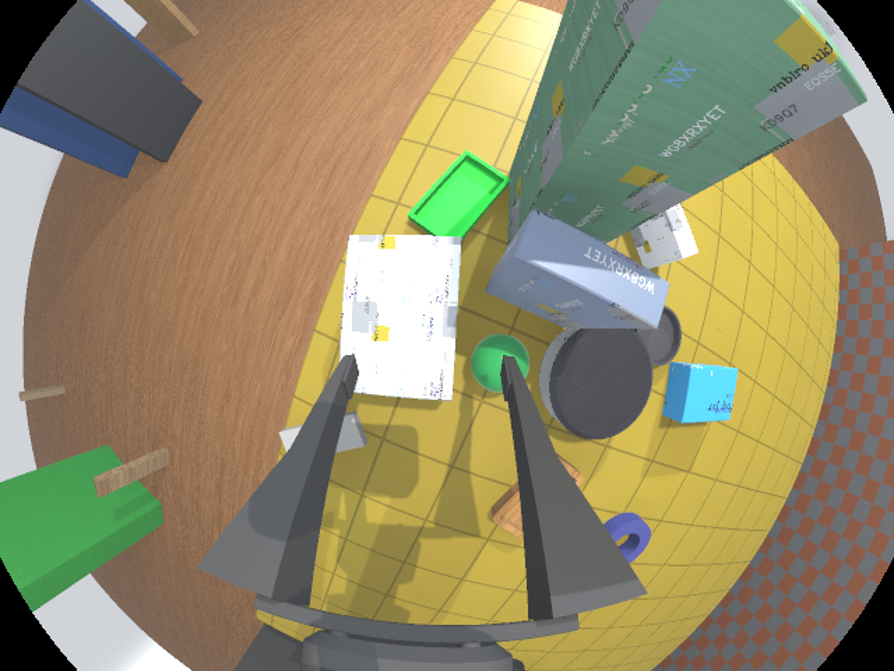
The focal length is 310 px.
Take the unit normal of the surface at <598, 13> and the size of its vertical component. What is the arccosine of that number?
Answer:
Approximately 90°.
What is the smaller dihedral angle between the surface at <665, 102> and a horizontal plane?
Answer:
Approximately 90°.
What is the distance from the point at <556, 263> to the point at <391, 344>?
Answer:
Approximately 108 millimetres.
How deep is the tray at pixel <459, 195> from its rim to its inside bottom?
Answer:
Approximately 8 millimetres.
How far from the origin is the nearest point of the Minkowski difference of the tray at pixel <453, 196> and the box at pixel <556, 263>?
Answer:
Approximately 31 millimetres.
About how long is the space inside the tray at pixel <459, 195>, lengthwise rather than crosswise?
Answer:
Approximately 65 millimetres.
